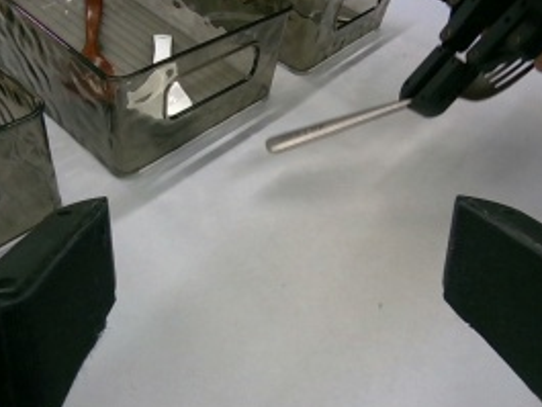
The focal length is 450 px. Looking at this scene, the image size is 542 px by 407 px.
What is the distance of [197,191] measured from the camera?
0.924 feet

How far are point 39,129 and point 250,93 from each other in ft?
0.551

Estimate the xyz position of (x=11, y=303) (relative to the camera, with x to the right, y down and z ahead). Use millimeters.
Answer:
(-36, 14, 60)

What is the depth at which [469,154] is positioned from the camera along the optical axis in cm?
36.0

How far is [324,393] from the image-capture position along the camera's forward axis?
21.8 centimetres

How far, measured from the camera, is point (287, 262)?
0.261 meters

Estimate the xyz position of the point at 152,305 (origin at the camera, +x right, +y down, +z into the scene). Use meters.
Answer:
(-0.061, 0.053, 0.227)

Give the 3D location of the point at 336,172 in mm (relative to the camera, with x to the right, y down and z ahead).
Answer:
(46, -22, 317)

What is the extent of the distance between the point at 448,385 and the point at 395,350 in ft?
0.098

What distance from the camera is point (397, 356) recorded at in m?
0.238

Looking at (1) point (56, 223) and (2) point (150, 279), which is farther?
(2) point (150, 279)

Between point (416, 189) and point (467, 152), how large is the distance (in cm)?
7.3

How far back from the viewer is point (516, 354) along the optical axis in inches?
3.26

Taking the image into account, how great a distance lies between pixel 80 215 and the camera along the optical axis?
0.280ft

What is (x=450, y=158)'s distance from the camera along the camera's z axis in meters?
0.352

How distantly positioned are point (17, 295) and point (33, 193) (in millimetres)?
183

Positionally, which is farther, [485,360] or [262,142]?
[262,142]

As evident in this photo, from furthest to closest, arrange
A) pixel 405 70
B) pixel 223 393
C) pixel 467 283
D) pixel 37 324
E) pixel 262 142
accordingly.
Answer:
pixel 405 70
pixel 262 142
pixel 223 393
pixel 467 283
pixel 37 324

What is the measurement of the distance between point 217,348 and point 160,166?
0.126 m

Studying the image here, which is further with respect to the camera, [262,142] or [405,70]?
[405,70]

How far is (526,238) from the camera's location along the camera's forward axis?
0.260 ft

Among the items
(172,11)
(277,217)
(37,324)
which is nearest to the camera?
(37,324)

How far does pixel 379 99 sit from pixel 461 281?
31.3 centimetres
